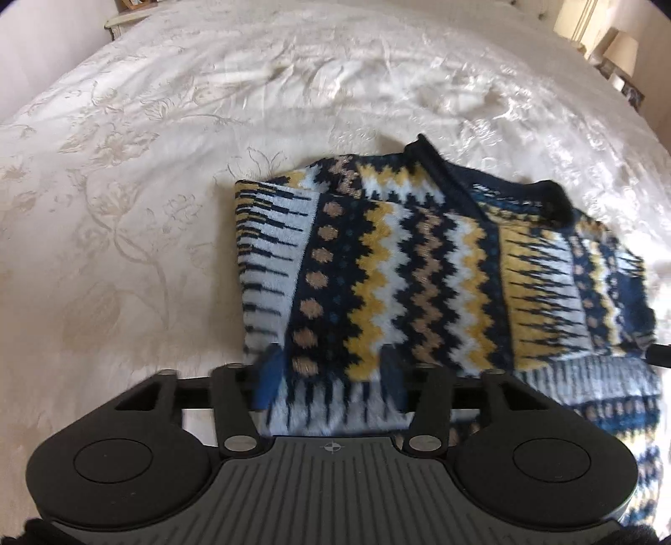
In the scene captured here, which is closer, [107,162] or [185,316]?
[185,316]

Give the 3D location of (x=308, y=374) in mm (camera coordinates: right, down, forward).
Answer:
(-13, 52, 168)

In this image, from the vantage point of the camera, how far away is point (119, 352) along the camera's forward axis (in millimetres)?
159

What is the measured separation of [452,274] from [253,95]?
271mm

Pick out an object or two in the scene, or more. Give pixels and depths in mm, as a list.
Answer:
- small knitted sweater (419, 268): 202 mm
- cream embroidered bedspread (146, 209): 207 mm

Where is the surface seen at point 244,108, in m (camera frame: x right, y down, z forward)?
(-0.089, -0.176, 0.276)

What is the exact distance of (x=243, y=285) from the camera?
0.593 ft

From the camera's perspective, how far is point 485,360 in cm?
17.9

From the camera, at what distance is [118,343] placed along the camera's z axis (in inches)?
6.34

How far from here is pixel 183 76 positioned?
0.31 metres

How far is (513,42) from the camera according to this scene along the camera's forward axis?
602 mm

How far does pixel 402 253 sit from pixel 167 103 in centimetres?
30.2

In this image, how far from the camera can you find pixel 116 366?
155mm

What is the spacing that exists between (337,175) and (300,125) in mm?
84

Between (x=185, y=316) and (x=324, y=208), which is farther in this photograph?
(x=324, y=208)

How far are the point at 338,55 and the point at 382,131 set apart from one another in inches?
8.19

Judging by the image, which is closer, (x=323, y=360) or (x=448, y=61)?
(x=323, y=360)

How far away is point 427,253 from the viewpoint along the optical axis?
0.21 meters
